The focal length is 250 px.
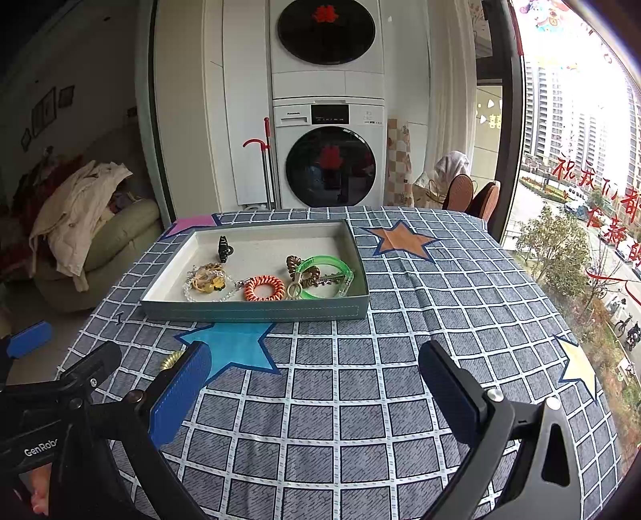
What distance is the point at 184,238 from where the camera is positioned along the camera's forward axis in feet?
1.60

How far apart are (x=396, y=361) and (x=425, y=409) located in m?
0.06

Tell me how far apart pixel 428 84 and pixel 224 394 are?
66.76 inches

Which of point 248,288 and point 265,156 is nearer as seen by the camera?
point 248,288

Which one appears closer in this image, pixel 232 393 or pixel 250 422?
pixel 250 422

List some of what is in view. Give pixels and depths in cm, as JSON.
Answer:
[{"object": "tray", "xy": [256, 310], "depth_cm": 26.6}]

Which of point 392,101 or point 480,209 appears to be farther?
point 392,101

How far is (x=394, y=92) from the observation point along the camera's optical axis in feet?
3.59

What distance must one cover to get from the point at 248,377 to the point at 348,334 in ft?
0.38

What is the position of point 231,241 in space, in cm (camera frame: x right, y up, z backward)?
(-15.3, 5.8, -44.0)

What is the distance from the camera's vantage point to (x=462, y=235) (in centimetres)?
44.7

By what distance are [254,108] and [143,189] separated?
74.3 centimetres

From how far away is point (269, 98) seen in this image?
1040mm

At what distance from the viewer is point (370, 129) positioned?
1.12 m

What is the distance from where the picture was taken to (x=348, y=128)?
3.679 ft

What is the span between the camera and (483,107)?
0.85 meters

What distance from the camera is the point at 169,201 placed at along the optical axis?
1054 mm

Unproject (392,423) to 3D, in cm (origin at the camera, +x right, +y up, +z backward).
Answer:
(6.7, -12.8, -17.4)
